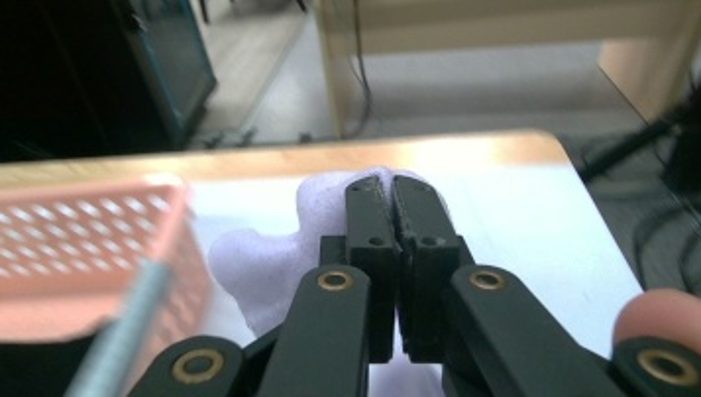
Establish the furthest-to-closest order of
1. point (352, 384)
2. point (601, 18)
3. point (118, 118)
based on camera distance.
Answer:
point (118, 118) → point (601, 18) → point (352, 384)

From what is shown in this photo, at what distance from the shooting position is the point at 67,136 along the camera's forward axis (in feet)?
4.48

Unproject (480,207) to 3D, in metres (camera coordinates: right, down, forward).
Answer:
(0.096, 0.007, 0.315)

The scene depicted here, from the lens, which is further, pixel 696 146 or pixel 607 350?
pixel 696 146

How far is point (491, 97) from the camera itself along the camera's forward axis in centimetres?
178.2

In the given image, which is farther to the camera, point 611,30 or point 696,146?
point 611,30

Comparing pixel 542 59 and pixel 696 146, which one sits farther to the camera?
pixel 542 59

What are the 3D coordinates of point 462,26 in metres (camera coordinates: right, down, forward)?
(0.349, -0.537, 1.320)

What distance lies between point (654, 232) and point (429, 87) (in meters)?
1.09

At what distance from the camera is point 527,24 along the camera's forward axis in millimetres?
1303

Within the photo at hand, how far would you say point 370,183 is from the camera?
11.2cm

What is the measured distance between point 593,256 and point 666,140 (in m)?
1.44

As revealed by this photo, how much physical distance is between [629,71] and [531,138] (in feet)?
5.09

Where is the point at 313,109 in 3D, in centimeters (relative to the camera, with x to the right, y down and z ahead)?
(-16.4, -39.4, 187.8)

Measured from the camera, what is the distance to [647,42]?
1480 mm

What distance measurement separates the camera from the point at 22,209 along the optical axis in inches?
10.29

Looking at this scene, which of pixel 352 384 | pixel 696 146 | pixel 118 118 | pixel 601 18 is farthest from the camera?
pixel 118 118

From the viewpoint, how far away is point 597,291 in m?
0.25

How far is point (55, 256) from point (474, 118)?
159.5cm

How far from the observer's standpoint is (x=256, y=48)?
2.60 meters

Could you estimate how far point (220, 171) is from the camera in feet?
1.42

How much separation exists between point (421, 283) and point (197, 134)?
75.48 inches

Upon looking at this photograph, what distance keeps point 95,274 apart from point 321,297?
0.931ft
